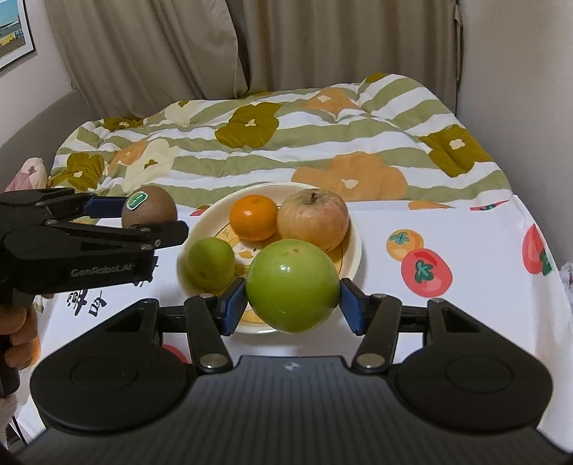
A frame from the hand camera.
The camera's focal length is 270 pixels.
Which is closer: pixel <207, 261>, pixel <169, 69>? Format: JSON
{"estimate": "pixel <207, 261>"}

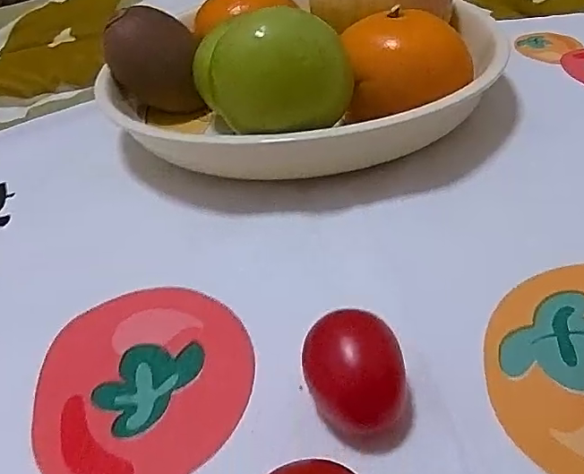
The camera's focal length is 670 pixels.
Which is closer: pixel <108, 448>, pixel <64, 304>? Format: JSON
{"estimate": "pixel <108, 448>"}

